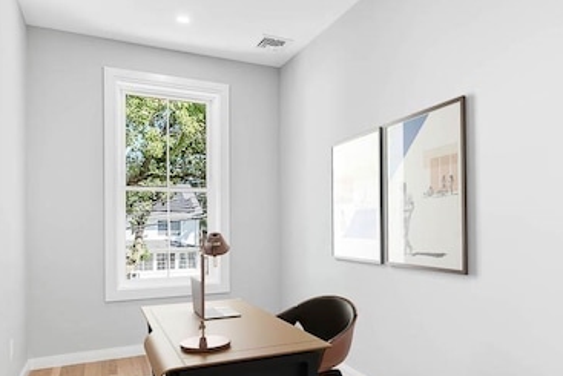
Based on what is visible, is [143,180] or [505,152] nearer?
[505,152]

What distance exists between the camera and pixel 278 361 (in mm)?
1780

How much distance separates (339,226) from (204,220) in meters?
1.58

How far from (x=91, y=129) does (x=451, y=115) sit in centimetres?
303

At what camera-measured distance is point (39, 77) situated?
13.1ft

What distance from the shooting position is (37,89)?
4.00 meters

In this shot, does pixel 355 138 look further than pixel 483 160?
Yes

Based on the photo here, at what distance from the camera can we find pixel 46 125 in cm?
400

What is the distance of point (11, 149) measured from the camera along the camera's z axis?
126 inches

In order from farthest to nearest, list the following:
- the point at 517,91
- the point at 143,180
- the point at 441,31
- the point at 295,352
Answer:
1. the point at 143,180
2. the point at 441,31
3. the point at 517,91
4. the point at 295,352

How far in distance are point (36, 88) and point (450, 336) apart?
3648mm

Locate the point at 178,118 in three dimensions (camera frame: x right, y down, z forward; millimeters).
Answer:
(-965, -643, 4608)

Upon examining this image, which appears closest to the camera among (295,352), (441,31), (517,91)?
(295,352)

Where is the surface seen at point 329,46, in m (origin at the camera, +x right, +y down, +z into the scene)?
(0.39, -1.12, 3.86)

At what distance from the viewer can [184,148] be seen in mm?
4601

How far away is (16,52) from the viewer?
348 centimetres

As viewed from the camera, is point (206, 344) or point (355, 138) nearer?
point (206, 344)

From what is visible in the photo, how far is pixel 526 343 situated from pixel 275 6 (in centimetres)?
280

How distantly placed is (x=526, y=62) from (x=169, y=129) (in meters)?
3.30

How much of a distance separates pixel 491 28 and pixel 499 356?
1579 mm

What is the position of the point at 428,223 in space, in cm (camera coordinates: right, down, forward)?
(85, 21, 262)

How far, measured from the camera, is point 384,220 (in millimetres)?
3030

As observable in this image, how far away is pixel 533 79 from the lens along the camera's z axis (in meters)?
2.04
